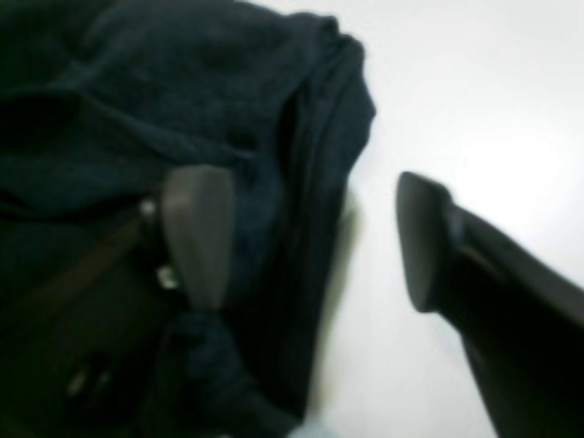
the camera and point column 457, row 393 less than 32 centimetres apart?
yes
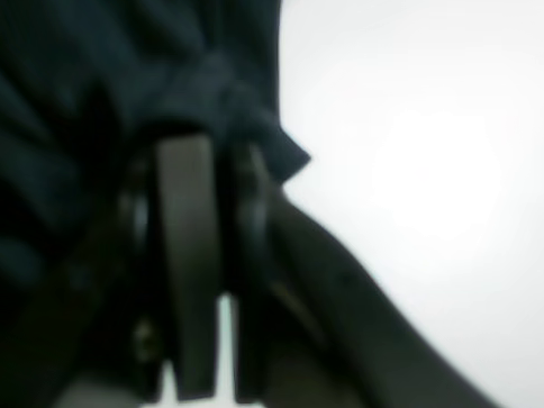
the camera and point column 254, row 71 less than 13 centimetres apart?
no
